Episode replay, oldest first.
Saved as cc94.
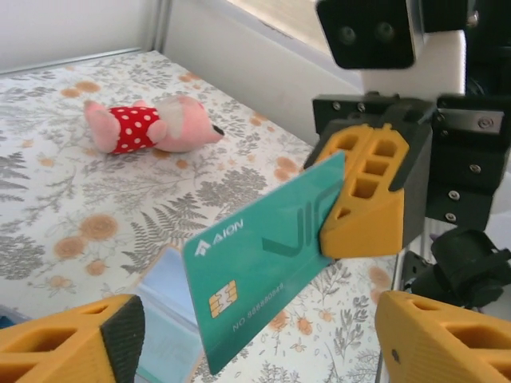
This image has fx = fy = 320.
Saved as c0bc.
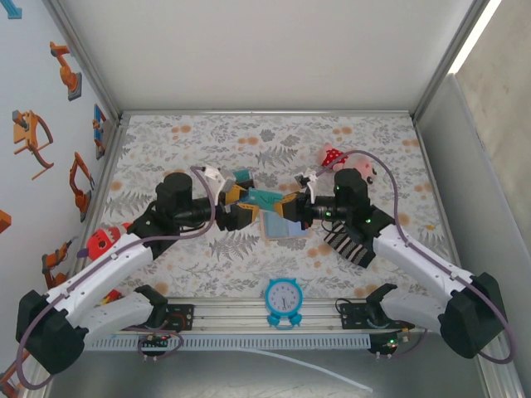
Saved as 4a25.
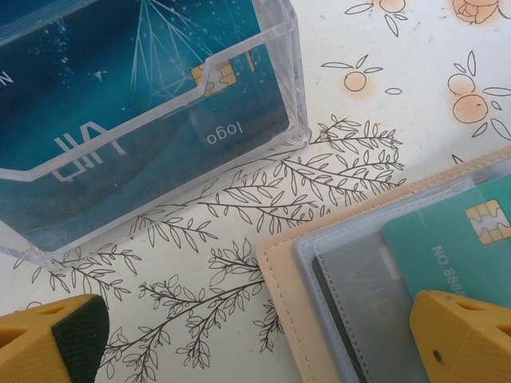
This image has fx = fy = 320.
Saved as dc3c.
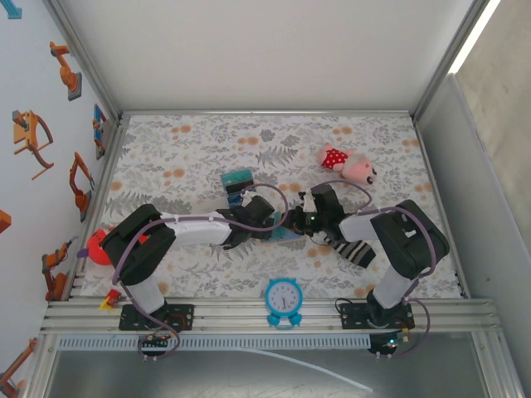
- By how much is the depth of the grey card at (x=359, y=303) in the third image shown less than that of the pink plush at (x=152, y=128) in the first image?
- 35.5 cm
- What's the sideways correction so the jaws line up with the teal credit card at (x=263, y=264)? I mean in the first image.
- 0.2 cm to the right
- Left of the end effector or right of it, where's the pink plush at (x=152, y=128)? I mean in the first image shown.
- Left
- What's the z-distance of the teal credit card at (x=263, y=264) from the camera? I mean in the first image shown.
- Approximately 10.8 cm
